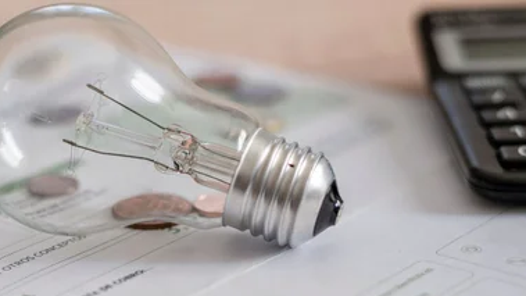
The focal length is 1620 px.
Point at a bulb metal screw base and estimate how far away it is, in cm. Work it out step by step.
Pixel: (282, 192)
Endpoints: (235, 174), (339, 213)
Size in the image = √((339 − 235)² + (213 − 174)²) = 111 px
Physical size ≈ 2.9 cm
Depth = focal length × physical size ÷ size in the image = 1620 × 2.9 ÷ 111 = 42.3 cm
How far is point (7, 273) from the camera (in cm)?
42.2
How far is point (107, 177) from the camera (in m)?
0.445
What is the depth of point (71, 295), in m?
0.409
